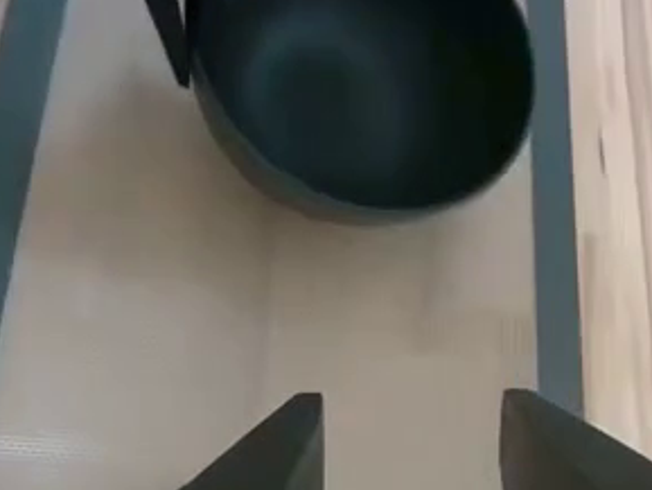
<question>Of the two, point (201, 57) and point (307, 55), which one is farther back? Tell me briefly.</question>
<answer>Point (307, 55) is deeper.</answer>
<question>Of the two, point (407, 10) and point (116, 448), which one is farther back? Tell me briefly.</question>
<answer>Point (407, 10) is deeper.</answer>
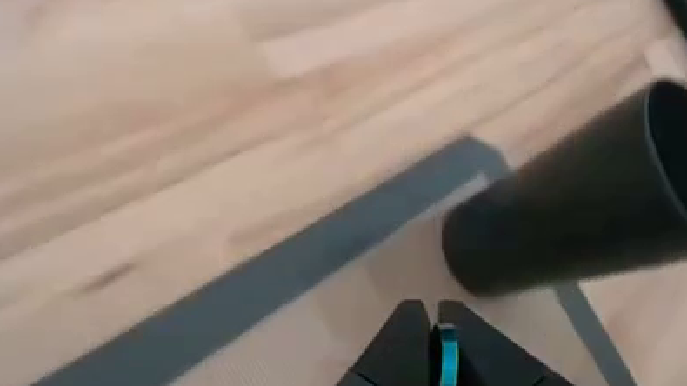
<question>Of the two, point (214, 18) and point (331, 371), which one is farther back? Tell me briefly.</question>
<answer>Point (214, 18) is deeper.</answer>
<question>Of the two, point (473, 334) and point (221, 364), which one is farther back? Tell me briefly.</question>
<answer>Point (221, 364) is deeper.</answer>
